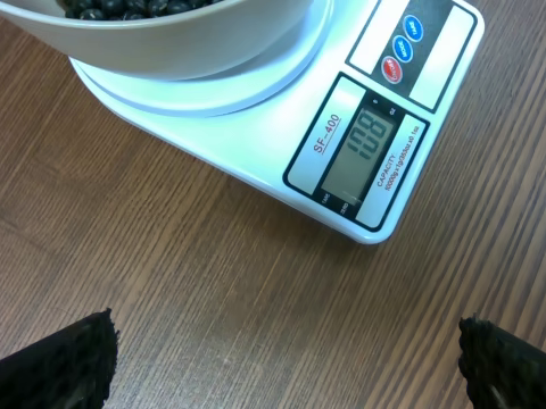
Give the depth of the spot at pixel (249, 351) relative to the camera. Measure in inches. In camera coordinates, the spot at pixel (249, 351) has a depth of 7 inches.
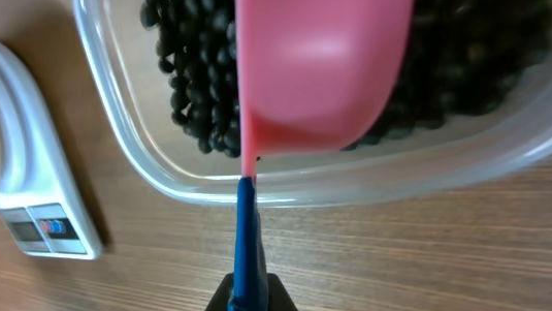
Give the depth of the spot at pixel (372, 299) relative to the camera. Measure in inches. In camera coordinates, the spot at pixel (372, 299) has a depth of 7 inches.
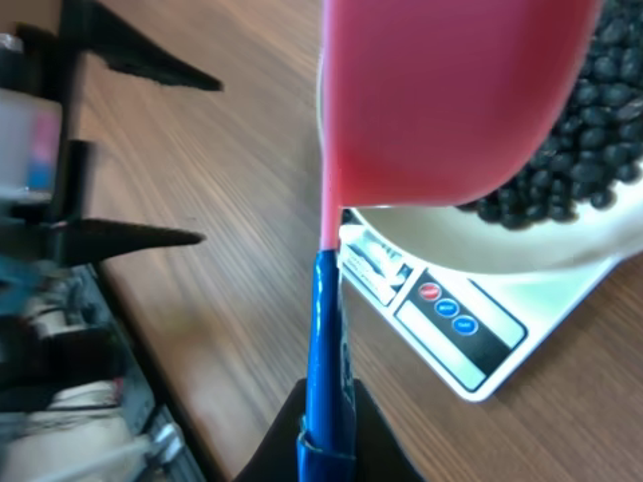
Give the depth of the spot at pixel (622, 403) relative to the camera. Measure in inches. In camera coordinates, the spot at pixel (622, 403) has a depth of 9 inches.
